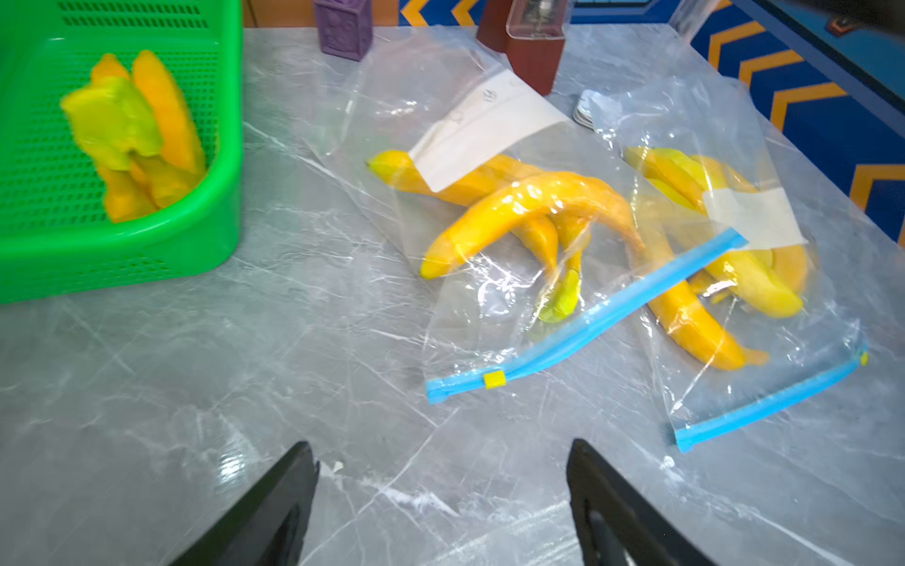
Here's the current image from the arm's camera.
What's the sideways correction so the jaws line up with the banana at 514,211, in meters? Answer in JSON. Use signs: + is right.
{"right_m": 0.060}
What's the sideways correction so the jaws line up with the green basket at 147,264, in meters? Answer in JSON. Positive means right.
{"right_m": -0.205}
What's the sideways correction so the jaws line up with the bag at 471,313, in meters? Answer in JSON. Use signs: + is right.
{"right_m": 0.024}
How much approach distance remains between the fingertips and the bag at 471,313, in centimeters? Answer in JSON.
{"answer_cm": 17.1}
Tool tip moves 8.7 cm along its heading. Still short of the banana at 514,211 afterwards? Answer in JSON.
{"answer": true}
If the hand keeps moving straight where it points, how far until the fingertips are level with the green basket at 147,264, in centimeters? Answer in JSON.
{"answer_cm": 13.7}
